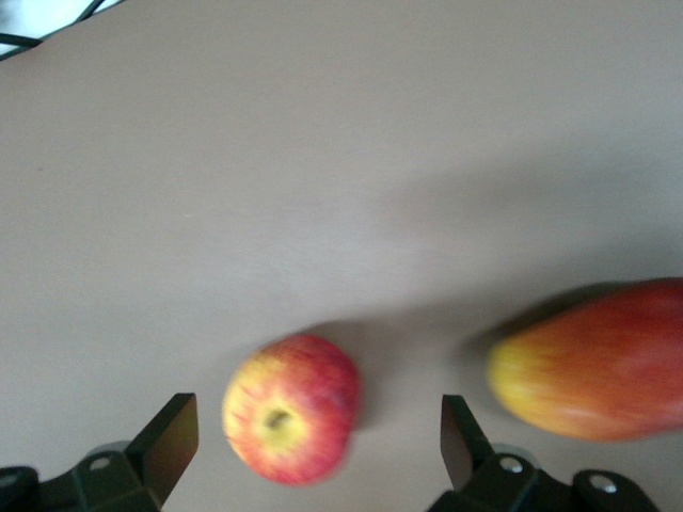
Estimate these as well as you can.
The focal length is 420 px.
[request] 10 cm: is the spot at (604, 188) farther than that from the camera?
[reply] Yes
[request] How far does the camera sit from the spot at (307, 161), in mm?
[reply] Roughly 251 mm from the viewpoint.
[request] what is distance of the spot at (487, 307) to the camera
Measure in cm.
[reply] The camera is 23.5 cm from the spot at (487, 307).
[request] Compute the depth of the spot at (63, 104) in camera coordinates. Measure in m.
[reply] About 0.283 m.
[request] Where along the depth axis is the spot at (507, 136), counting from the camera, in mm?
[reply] 227 mm.
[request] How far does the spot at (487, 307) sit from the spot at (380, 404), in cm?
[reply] They're about 8.7 cm apart.
